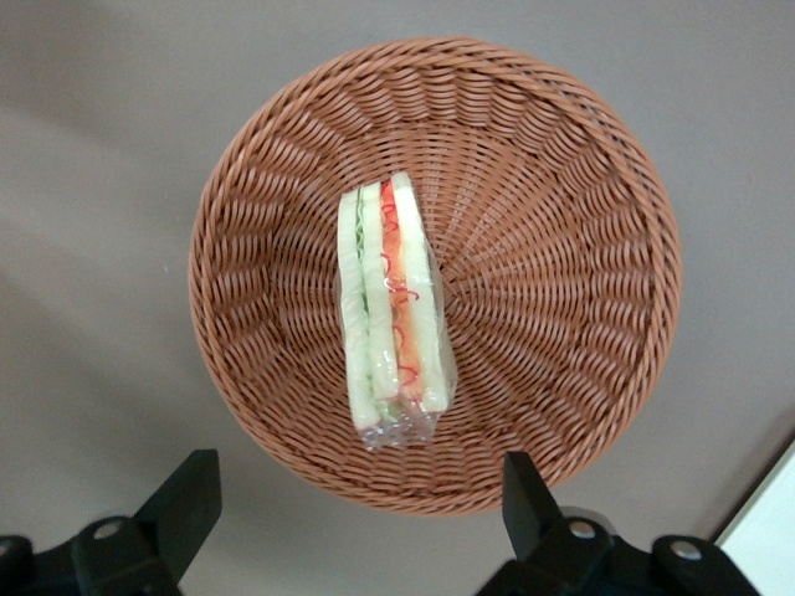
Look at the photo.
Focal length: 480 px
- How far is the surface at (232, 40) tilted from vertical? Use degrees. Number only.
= 90
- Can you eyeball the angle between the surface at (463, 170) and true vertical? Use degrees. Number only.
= 88
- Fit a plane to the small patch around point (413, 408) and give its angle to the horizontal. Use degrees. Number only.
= 14
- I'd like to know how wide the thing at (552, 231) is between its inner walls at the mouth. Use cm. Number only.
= 27.2
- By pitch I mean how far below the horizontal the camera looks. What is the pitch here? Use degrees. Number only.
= 76
